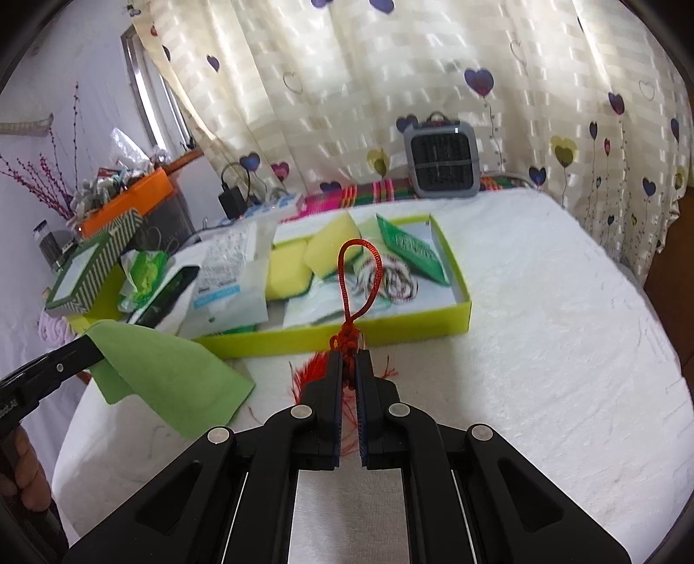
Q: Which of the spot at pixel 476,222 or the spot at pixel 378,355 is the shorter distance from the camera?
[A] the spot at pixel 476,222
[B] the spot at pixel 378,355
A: B
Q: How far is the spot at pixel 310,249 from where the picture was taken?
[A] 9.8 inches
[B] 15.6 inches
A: A
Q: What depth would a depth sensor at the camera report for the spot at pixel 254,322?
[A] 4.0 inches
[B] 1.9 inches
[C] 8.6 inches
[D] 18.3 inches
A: C
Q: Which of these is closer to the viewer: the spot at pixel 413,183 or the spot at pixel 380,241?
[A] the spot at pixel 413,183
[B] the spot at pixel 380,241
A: B
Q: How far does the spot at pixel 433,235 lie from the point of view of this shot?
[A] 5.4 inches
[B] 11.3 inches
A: B
